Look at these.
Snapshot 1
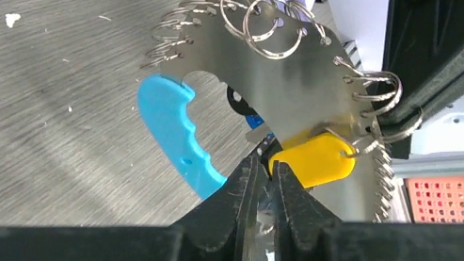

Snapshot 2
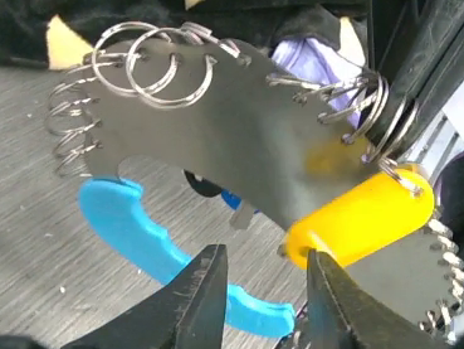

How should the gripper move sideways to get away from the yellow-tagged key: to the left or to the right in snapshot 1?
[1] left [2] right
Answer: 1
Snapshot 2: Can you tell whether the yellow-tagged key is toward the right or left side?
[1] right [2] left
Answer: 1
